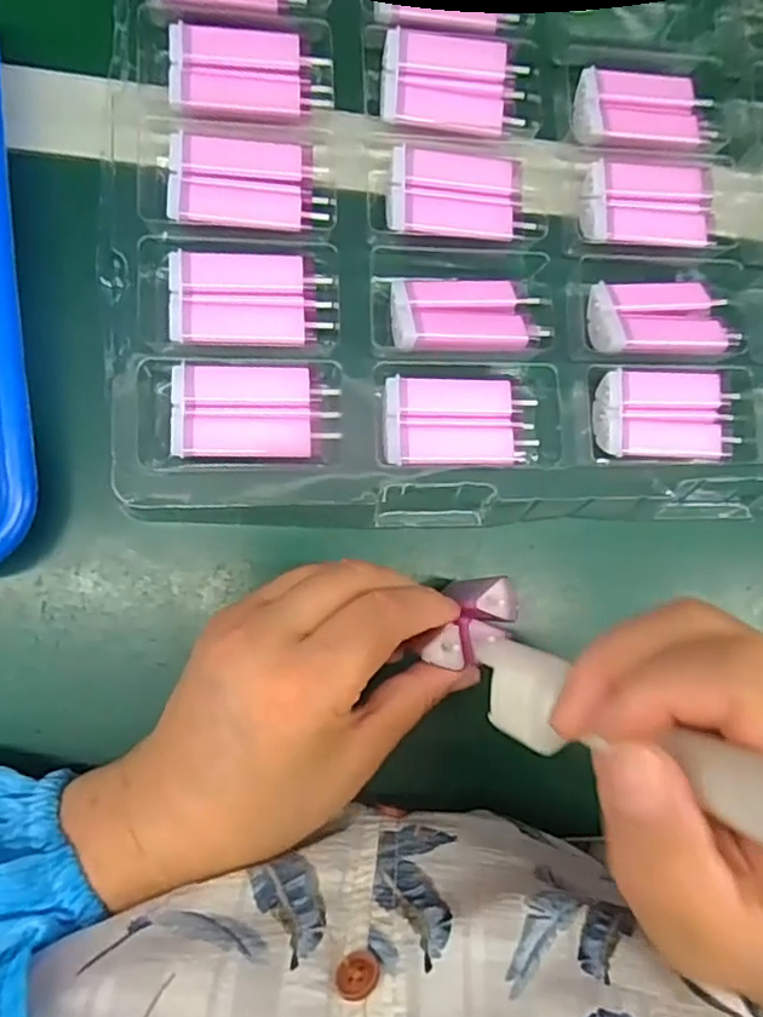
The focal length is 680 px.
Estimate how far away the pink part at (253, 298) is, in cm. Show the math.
Endpoints: (169, 297), (336, 302)
Real size ≈ 7.3 cm
Apparent size = sqrt((336 - 169)^2 + (302 - 297)^2) = 167 px
Depth = focal length * real size / apparent size = 680 * 7.3 / 167 = 29.7 cm
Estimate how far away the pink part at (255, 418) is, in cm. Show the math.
Endpoints: (170, 410), (339, 413)
Real size ≈ 7.2 cm
Apparent size = sqrt((339 - 170)^2 + (413 - 410)^2) = 169 px
Depth = focal length * real size / apparent size = 680 * 7.2 / 169 = 29.0 cm
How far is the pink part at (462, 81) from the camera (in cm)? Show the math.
Endpoints: (381, 77), (521, 95)
Real size ≈ 6.8 cm
Apparent size = sqrt((521 - 381)^2 + (95 - 77)^2) = 141 px
Depth = focal length * real size / apparent size = 680 * 6.8 / 141 = 32.8 cm
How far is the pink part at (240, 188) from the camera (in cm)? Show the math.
Endpoints: (167, 183), (332, 197)
Real size ≈ 7.4 cm
Apparent size = sqrt((332 - 167)^2 + (197 - 183)^2) = 166 px
Depth = focal length * real size / apparent size = 680 * 7.4 / 166 = 30.3 cm
